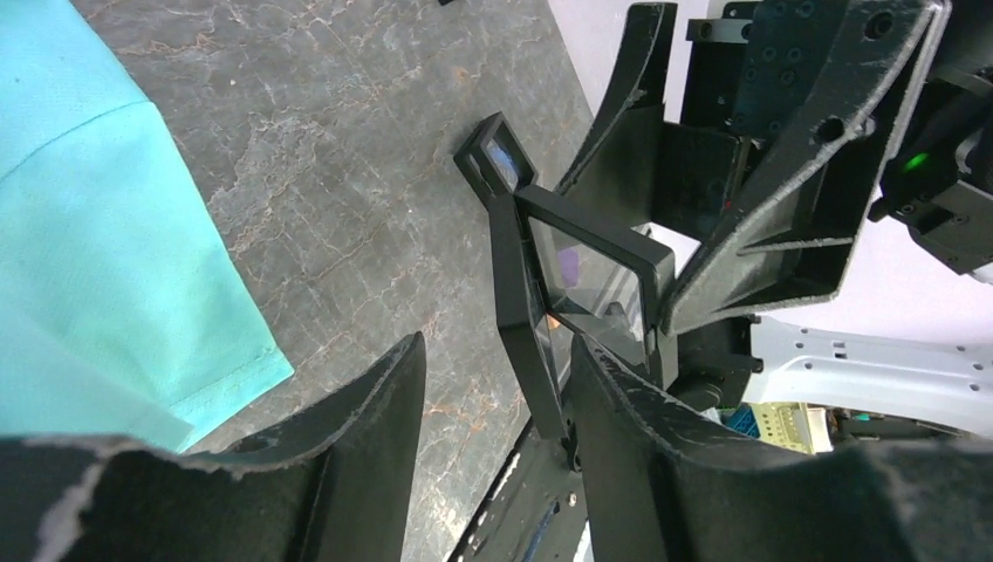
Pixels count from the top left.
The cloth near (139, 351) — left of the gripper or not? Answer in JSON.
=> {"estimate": true}
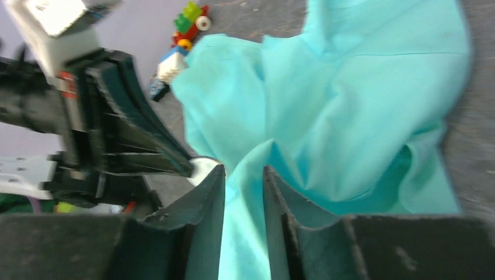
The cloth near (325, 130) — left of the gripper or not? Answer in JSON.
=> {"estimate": false}
